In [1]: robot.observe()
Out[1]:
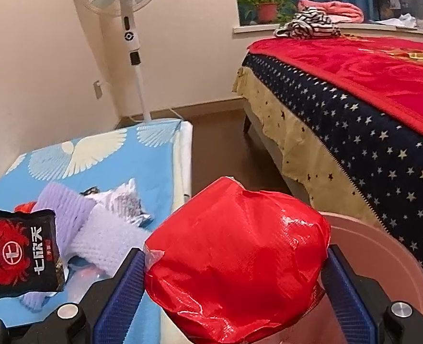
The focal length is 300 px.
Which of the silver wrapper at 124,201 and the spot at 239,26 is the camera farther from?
I think the spot at 239,26.
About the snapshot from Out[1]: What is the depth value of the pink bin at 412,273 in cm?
I'd estimate 25.0 centimetres.
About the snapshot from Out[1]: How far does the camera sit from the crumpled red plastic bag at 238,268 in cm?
The camera is 9.7 centimetres from the crumpled red plastic bag at 238,268.
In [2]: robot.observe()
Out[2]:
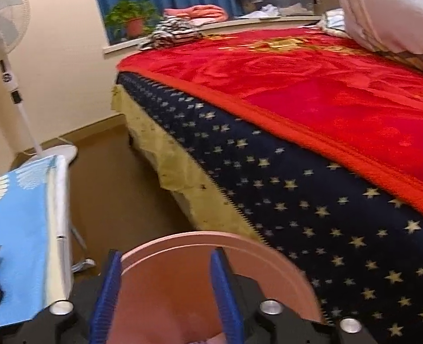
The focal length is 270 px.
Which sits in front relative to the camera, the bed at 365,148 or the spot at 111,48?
The bed at 365,148 is closest.
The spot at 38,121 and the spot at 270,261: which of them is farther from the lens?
The more distant is the spot at 38,121.
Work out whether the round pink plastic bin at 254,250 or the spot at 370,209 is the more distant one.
The round pink plastic bin at 254,250 is the farther one.
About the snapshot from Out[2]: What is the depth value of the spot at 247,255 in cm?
I'd estimate 31.5 centimetres.
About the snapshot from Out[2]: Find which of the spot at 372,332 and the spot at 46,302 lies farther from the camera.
That's the spot at 46,302.
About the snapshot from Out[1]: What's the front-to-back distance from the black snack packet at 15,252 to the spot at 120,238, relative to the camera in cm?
It's 11.5 centimetres farther away.
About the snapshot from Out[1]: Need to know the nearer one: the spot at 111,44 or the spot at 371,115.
The spot at 371,115 is nearer.
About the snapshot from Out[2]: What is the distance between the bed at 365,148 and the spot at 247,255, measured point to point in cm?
18.7 centimetres or so.
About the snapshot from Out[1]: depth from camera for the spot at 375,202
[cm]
Close to 32.7 centimetres.
